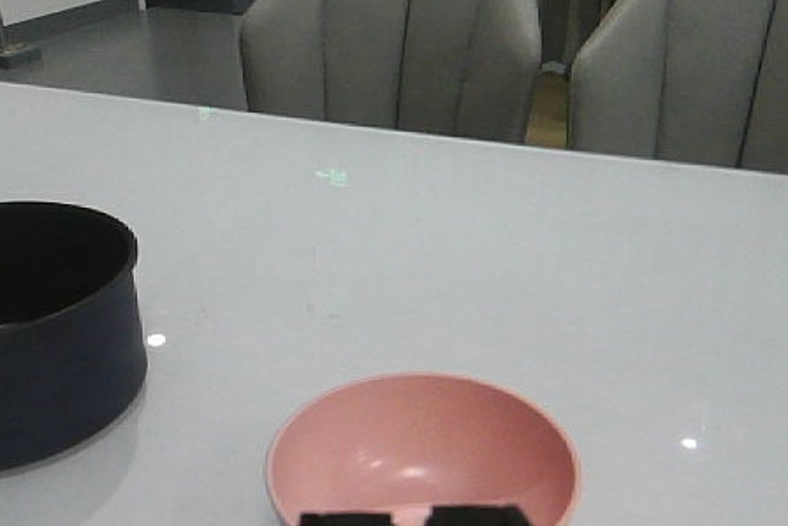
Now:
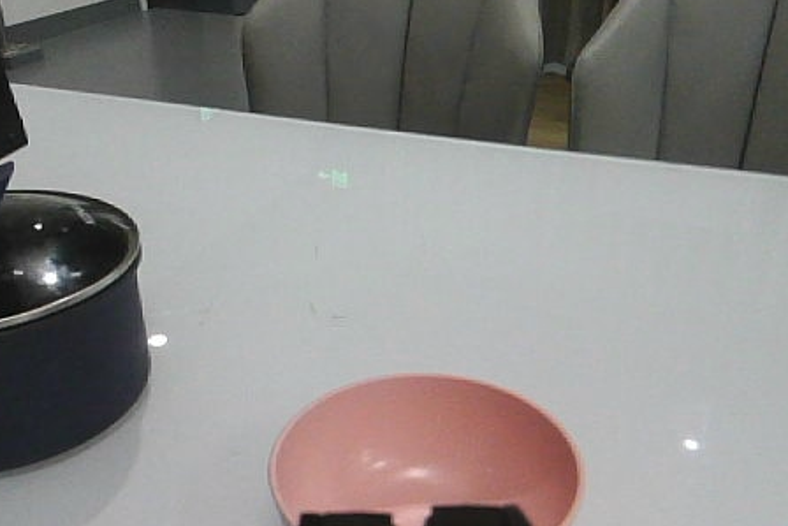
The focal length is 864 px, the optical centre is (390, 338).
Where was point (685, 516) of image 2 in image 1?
[682, 515]
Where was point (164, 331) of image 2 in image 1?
[162, 331]
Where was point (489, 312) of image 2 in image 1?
[487, 311]
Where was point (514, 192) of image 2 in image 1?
[512, 191]
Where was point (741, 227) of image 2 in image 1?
[739, 226]
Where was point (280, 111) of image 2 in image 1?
[278, 111]
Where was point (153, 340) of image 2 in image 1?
[151, 340]
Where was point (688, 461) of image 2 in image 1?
[687, 460]
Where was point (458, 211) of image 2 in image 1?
[456, 211]
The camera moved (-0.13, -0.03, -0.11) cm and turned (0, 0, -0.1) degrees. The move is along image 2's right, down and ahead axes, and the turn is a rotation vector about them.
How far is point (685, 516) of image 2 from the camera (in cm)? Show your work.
In image 1: (682, 515)
Lens distortion: small
Without the rotation = (682, 515) rotated by (0, 0, 0.1) degrees = (682, 516)
Disparity in x = 682 - 685 = -3 px, too small to triangulate
Estimated depth ~ 42.7 cm
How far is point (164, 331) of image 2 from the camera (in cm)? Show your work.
In image 1: (162, 331)
Lens distortion: small
Without the rotation = (162, 331) rotated by (0, 0, 0.1) degrees = (162, 331)
Disparity in x = 162 - 164 = -2 px, too small to triangulate
Estimated depth ~ 57.4 cm
